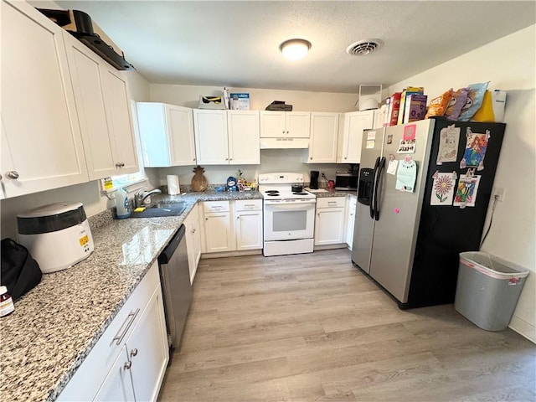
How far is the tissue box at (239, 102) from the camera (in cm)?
305.1
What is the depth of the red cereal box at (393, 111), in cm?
209.8
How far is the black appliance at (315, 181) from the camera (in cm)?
347.5
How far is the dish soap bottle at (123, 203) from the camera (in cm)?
197.6
